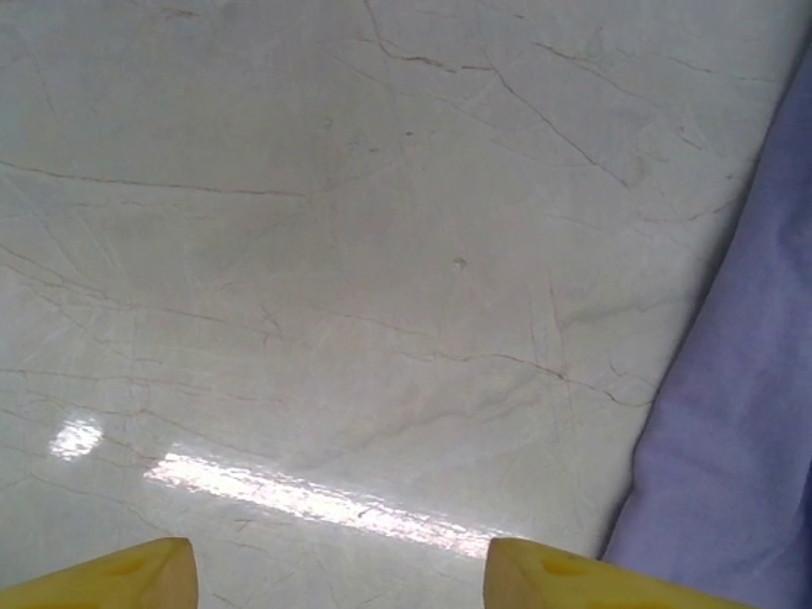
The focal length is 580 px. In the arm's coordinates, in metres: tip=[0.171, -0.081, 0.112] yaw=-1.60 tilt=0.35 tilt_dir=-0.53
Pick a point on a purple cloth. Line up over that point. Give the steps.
Purple cloth: at (713, 522)
Going straight down, the gripper lands at: (287, 417)
Error right in the picture ≈ 0.159 m
Error up in the picture ≈ -0.048 m
Picture right, in the arm's axes = (cos(yaw), sin(yaw)) = (cos(-1.60), sin(-1.60)) = (-0.029, -1.000)
Picture up, in the arm's axes = (-sin(yaw), cos(yaw)) = (1.000, -0.029)
Move = error right · picture right + error up · picture up = 0.159 · (-0.029, -1.000) + (-0.048) · (1.000, -0.029) = (-0.053, -0.158) m
New position = tip + move = (0.171, -0.081) + (-0.053, -0.158) = (0.118, -0.239) m
Length of the move = √((-0.053)² + (-0.158)²) = 0.167 m
Lined up before moving (within 0.02 m)? 0.167 ≥ 0.02, so no
